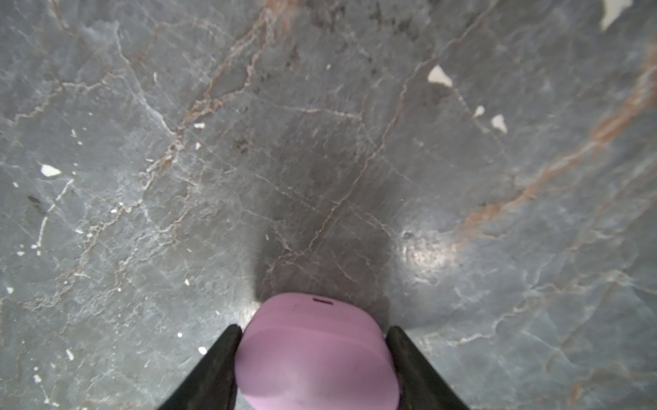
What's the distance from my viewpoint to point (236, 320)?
It's about 0.111 m away.
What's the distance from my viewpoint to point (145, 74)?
It's about 0.086 m away.
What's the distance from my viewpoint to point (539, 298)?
It's about 0.090 m away.
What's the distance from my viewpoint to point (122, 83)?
It's about 0.087 m away.
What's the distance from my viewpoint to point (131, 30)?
It's about 0.082 m away.
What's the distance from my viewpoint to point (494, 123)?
It's about 0.076 m away.
